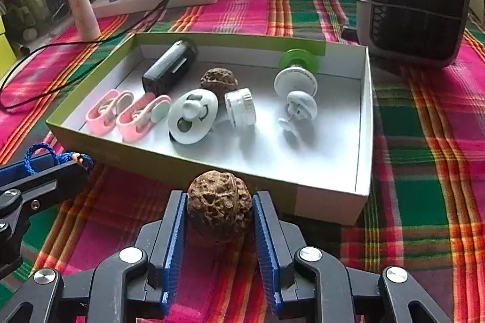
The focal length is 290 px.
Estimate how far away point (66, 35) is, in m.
0.467
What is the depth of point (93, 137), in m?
0.189
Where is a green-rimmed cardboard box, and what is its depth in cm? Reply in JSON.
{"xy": [316, 173], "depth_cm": 18.0}
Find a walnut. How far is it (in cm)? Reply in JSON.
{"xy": [219, 207], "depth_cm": 10.6}
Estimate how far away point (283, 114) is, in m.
0.222
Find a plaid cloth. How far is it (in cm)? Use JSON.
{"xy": [444, 130], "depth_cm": 18.0}
